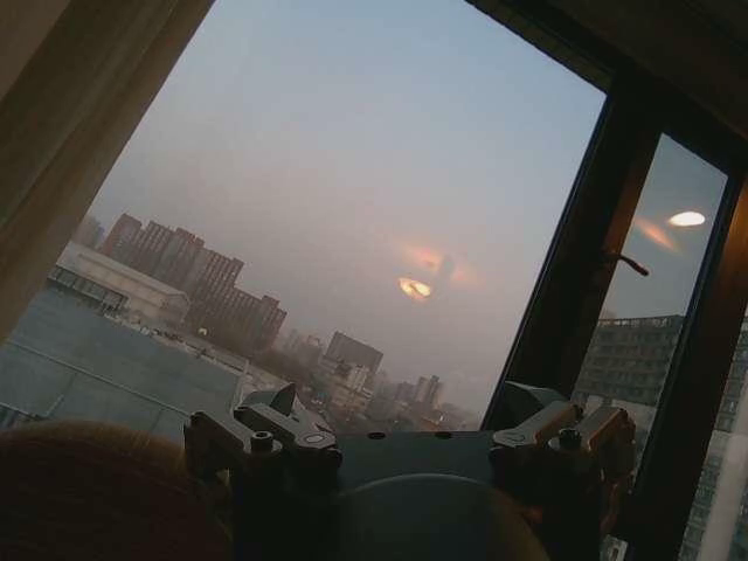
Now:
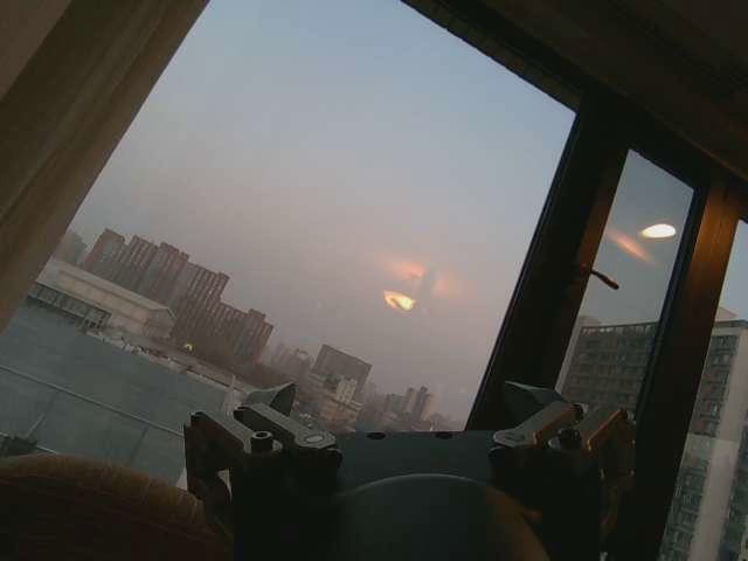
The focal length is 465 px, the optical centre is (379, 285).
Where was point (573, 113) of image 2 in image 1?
[603, 95]
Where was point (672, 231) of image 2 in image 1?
[701, 220]
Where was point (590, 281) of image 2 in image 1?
[618, 266]
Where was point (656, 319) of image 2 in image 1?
[683, 311]
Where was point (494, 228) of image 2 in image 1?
[520, 212]
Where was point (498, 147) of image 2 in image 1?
[525, 129]
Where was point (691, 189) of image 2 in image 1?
[725, 176]
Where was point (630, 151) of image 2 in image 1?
[663, 135]
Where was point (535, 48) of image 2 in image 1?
[567, 26]
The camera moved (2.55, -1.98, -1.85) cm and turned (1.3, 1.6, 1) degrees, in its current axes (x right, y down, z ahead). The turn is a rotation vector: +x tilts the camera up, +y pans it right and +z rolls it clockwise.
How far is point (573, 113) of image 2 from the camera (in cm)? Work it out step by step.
In image 1: (603, 95)
Lens distortion: small
Corrected for the turn = (603, 95) rotated by (-1.3, -1.6, -1) degrees = (582, 106)
Disparity in x = 582 - 573 = 9 px, too small to triangulate
Depth ≈ 151.8 cm
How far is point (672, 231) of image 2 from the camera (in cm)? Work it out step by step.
In image 1: (701, 220)
Lens distortion: small
Corrected for the turn = (701, 220) rotated by (-1.3, -1.6, -1) degrees = (680, 226)
Disparity in x = 680 - 672 = 8 px, too small to triangulate
Depth ≈ 156.4 cm
